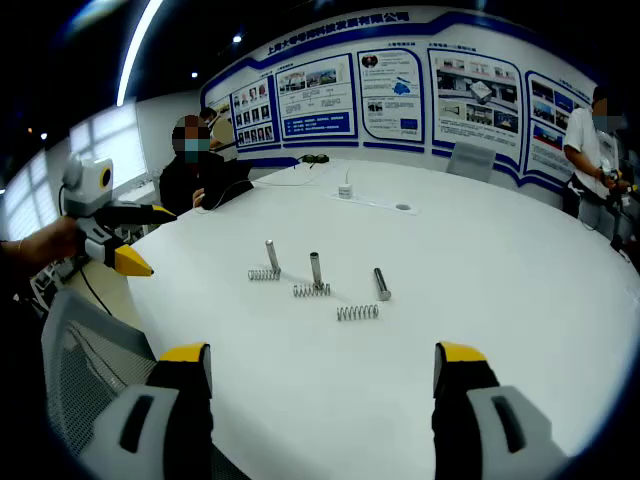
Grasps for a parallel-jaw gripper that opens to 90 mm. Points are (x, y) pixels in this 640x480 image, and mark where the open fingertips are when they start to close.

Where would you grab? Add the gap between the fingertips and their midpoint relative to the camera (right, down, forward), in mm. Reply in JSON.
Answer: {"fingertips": [[369, 285], [391, 282]], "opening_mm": 32, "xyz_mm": [82, 54, 293]}

